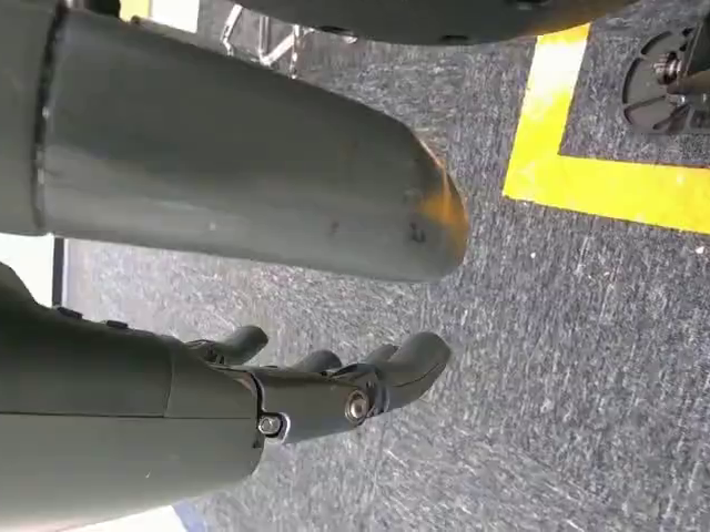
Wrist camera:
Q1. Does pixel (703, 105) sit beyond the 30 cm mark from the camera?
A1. Yes.

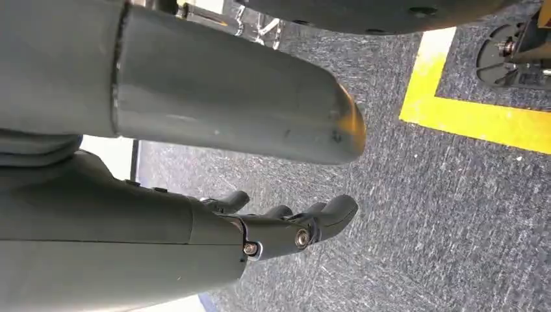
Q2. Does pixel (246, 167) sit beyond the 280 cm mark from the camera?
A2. No.

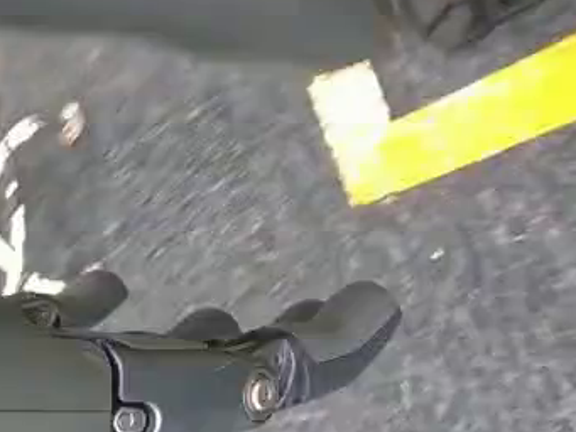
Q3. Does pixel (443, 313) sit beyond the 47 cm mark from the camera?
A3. Yes.

